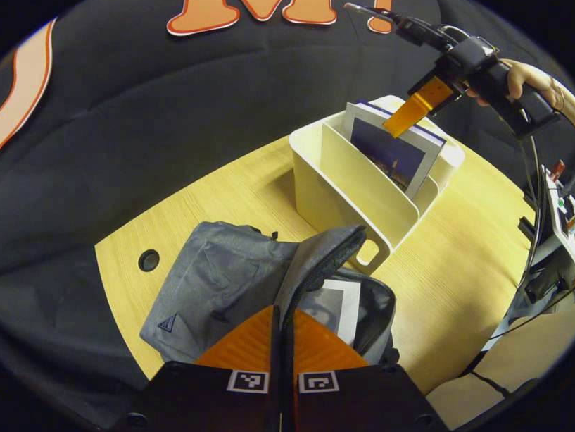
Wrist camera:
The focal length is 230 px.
The wooden bench at (454, 258) vs the spot at pixel (199, 337), which is nearer the lens?
The spot at pixel (199, 337).
I'd like the distance from the camera to the spot at pixel (191, 137). Write numbers in words.
Four hundred one millimetres.
In the actual world, the spot at pixel (199, 337) is how far from the wooden bench at (454, 258)? Write numbers in words.
Five hundred forty-three millimetres.
